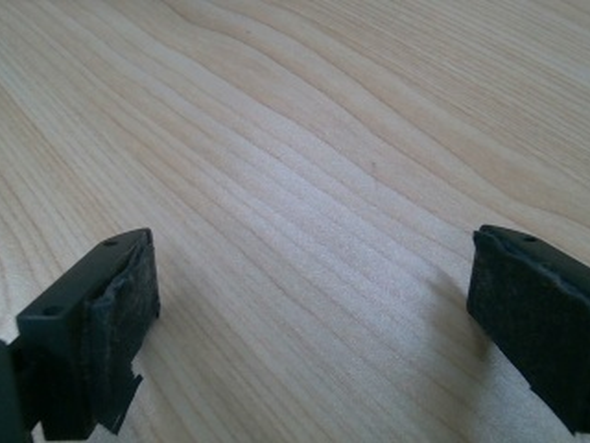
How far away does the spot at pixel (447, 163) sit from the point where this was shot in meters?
Measured from the camera, the spot at pixel (447, 163) is 0.127m away.
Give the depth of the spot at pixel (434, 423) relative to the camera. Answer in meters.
The depth of the spot at pixel (434, 423) is 0.091m.
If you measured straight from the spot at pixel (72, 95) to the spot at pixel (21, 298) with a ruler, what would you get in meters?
The 3D distance between the spot at pixel (72, 95) and the spot at pixel (21, 298) comes to 0.072m.
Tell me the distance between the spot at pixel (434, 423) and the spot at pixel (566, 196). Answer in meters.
The straight-line distance between the spot at pixel (434, 423) and the spot at pixel (566, 196) is 0.080m.
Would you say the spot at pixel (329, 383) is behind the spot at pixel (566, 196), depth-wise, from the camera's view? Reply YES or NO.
NO.
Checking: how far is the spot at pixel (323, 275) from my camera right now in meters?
The camera sees the spot at pixel (323, 275) at a depth of 0.107m.
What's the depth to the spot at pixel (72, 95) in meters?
Relative to the camera, the spot at pixel (72, 95) sits at a depth of 0.134m.
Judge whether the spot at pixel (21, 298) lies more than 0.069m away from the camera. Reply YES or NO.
YES.
